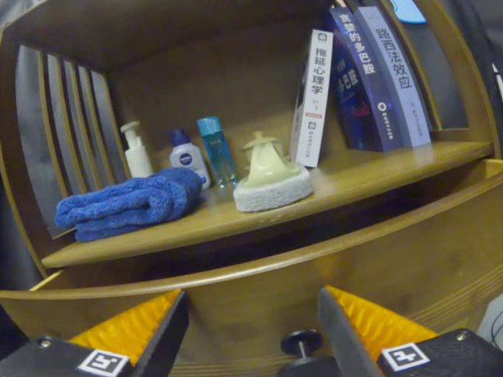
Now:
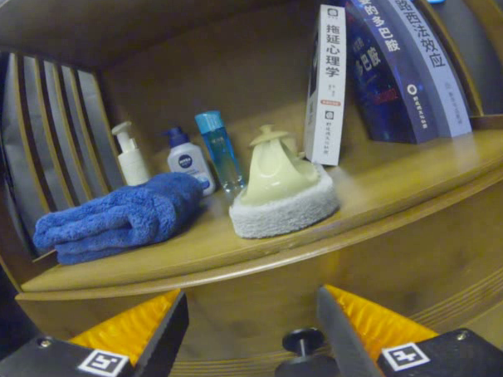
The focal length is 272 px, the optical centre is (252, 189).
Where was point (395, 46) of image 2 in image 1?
[371, 69]
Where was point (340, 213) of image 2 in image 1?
[314, 196]
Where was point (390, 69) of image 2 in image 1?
[365, 89]
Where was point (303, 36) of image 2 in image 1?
[295, 54]
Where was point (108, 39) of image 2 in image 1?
[122, 45]
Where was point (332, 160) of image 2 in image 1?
[312, 163]
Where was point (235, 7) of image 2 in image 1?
[237, 24]
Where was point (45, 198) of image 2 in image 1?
[64, 184]
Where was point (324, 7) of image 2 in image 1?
[315, 32]
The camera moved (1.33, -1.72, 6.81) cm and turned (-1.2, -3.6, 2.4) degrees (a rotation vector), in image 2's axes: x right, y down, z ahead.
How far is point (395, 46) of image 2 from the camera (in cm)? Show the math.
Match in image 1: (371, 69)
Lens distortion: too large to triangulate
Depth by eye ≈ 24.4 cm
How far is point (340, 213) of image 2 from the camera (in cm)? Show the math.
Match in image 1: (314, 196)
Lens distortion: too large to triangulate
Depth by eye ≈ 15.4 cm
